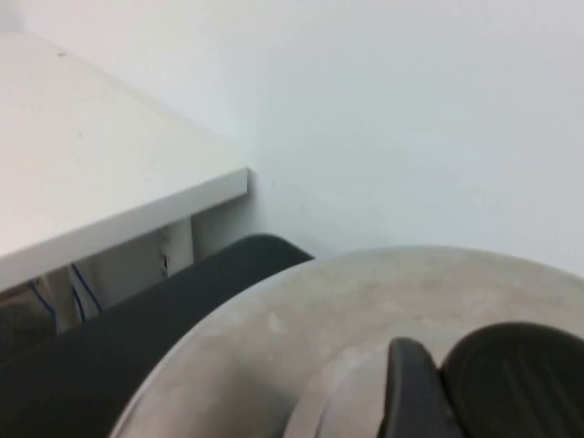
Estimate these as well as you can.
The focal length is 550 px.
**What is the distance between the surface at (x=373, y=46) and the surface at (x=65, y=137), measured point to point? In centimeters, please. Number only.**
38.9

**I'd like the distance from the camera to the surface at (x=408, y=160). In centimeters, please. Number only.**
47.3

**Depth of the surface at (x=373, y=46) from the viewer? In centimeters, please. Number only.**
45.0

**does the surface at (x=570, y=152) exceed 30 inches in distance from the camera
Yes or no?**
No

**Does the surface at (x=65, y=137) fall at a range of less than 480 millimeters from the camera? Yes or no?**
No

